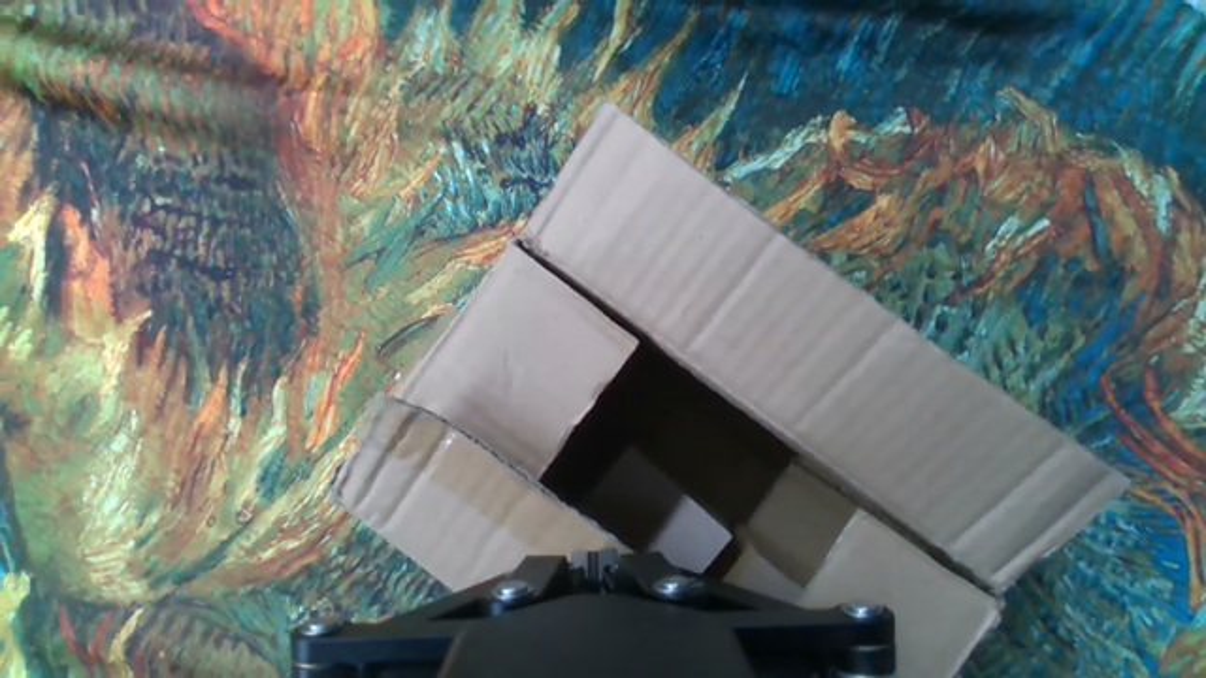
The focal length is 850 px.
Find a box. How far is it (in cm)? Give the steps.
Position in the image: (660, 347)
Endpoints: (505, 253), (998, 610)
Size in pixels = √((998 − 505)² + (610 − 253)²) = 609 px
True size ≈ 20.3 cm
Distance = focal length × true size ÷ size in pixels = 850 × 20.3 ÷ 609 = 28.3 cm
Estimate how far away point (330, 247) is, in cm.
43.5
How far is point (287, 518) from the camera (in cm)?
43.1
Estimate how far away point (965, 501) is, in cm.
27.2
